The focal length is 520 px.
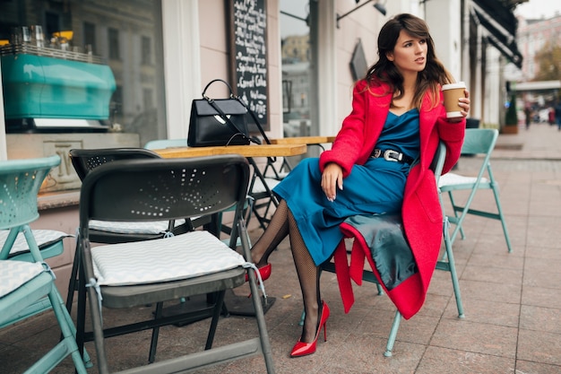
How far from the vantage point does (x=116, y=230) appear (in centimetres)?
246

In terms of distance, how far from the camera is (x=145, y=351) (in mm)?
2443

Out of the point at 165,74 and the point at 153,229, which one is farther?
the point at 165,74

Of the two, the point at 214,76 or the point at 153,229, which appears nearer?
the point at 153,229

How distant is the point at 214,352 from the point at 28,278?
0.59 metres

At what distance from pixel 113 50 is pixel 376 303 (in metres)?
2.89

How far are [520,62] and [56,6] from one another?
86.0 feet

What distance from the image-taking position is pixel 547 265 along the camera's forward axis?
12.1 ft

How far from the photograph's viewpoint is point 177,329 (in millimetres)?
2684

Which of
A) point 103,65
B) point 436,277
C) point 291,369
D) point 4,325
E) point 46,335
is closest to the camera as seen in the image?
point 4,325

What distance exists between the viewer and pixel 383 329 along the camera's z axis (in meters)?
2.62

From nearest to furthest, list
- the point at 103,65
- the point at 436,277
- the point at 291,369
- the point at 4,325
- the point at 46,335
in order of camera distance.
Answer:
the point at 4,325 < the point at 291,369 < the point at 46,335 < the point at 436,277 < the point at 103,65

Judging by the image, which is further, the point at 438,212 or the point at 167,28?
the point at 167,28

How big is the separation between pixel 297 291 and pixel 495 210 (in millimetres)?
3524

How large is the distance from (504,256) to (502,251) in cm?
17

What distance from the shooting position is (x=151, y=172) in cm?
155

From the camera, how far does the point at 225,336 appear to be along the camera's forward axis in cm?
258

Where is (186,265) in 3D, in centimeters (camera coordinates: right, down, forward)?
(-29, 25, 164)

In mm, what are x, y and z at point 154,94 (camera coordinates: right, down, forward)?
(-1061, -778, 4383)

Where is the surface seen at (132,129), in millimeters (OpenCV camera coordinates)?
(-1221, -472, 4281)

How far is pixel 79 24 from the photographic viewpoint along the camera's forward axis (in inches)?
158

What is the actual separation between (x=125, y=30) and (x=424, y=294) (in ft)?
10.7

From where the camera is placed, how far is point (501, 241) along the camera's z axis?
4.41 meters
